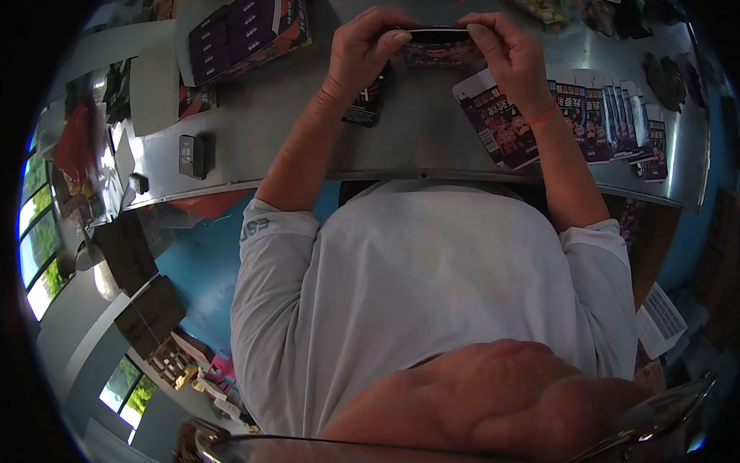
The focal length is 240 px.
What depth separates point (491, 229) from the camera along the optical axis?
0.207 m

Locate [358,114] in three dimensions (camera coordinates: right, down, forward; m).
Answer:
(-0.019, -0.165, 0.312)

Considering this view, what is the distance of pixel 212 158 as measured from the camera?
17.20 inches

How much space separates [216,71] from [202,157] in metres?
0.225

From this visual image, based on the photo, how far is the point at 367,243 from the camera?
21.9cm

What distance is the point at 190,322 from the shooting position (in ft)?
7.837

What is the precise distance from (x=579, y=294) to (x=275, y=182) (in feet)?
1.139

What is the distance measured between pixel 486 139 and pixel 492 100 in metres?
0.059

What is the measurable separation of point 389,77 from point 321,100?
0.385 ft

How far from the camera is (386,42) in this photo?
0.177 m

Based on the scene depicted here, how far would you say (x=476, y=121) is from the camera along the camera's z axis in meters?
0.292

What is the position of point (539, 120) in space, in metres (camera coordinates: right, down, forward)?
(0.176, -0.120, 0.190)

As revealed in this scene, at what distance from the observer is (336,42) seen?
0.618 ft

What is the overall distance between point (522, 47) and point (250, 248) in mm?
341

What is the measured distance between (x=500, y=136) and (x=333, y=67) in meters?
0.240

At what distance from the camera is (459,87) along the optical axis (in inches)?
10.85

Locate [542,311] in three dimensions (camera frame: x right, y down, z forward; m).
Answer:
(0.140, 0.065, 0.153)

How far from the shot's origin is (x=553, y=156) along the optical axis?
0.204 meters
